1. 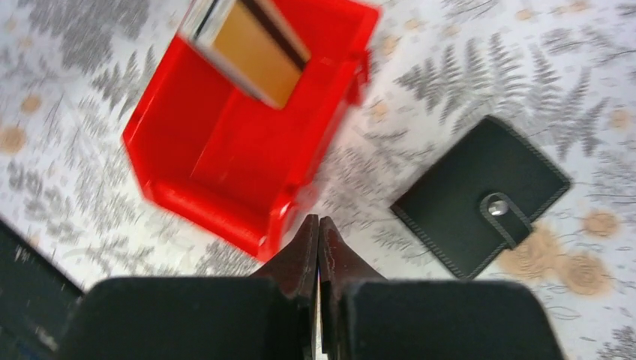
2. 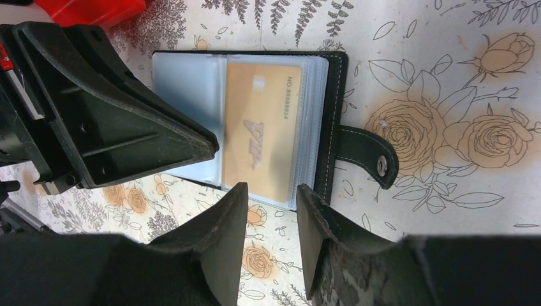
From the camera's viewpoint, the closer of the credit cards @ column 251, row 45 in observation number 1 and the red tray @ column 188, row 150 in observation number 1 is the credit cards.
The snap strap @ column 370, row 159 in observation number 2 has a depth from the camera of 16.0 cm.
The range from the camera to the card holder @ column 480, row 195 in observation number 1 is 22.7 cm.
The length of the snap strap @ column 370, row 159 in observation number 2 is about 3.9 cm.
